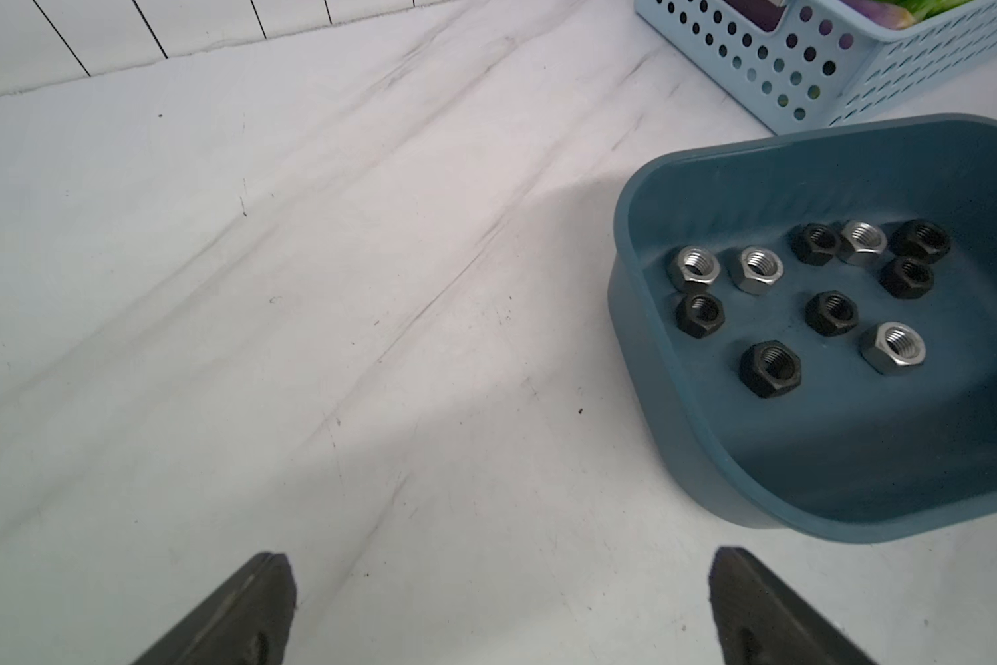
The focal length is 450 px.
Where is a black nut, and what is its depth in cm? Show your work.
Position in the image: (769, 363)
Edge pixels: (741, 378), (798, 359)
Size in the image = √((798 − 741)² + (378 − 359)²) = 60 px
Actual size ≈ 2.8 cm
Distance from the camera = focal length × actual size ÷ size in the image = 450 × 2.8 ÷ 60 = 21.0 cm
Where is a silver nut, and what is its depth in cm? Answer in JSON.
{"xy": [894, 349], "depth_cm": 23.3}
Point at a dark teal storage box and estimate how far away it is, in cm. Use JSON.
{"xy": [872, 456], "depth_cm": 21.0}
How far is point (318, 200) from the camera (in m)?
0.271
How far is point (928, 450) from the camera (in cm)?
21.2
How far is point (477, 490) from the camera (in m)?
0.197
